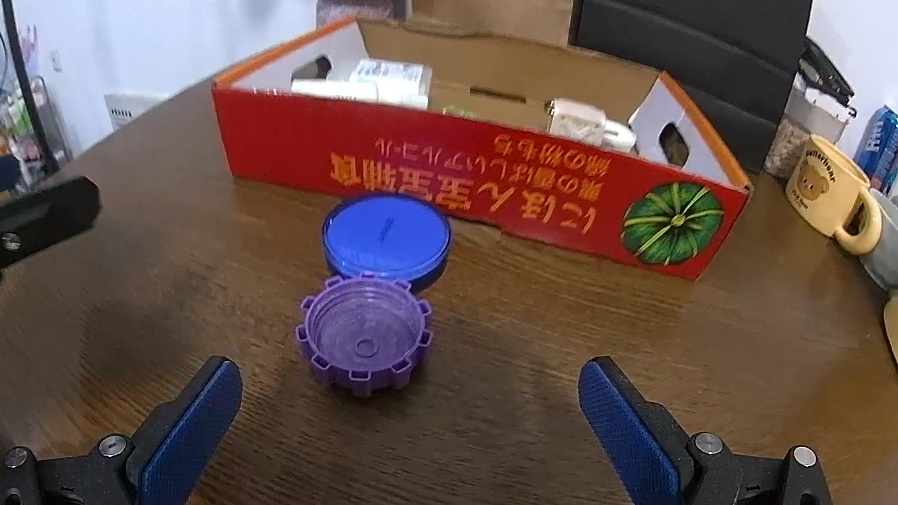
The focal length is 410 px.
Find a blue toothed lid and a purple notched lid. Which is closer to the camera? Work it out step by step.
Blue toothed lid: at (389, 235), depth ≈ 20.4 cm
Purple notched lid: at (364, 334), depth ≈ 16.0 cm
Depths: 16.0 < 20.4
Closer to the camera: purple notched lid
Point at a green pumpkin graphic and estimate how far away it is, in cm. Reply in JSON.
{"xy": [668, 227], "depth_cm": 18.8}
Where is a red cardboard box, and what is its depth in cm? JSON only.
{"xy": [496, 168], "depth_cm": 20.1}
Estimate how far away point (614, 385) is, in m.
0.09
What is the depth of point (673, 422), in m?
0.07
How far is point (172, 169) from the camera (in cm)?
27.7
